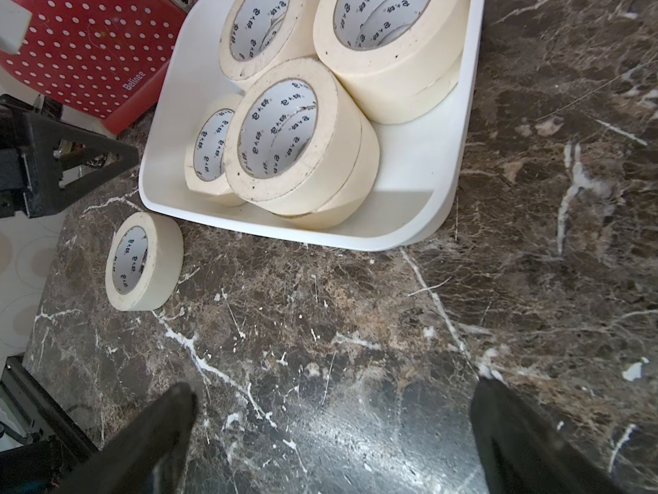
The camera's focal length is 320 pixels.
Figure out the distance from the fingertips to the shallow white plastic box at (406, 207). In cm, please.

About 18.6 cm.

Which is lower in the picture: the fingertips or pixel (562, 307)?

The fingertips are lower in the picture.

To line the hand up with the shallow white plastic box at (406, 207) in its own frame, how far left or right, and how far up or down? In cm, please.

Move the gripper 5.6 cm right and 2.5 cm down.

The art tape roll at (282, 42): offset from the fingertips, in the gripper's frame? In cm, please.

In the end effector's frame, the offset from the fingertips to the art tape roll at (282, 42) is 4.8 cm left, 8.8 cm up and 23.8 cm forward.

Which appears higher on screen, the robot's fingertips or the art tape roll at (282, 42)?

In the photo, the art tape roll at (282, 42) appears higher than the robot's fingertips.

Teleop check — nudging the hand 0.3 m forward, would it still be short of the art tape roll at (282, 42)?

No

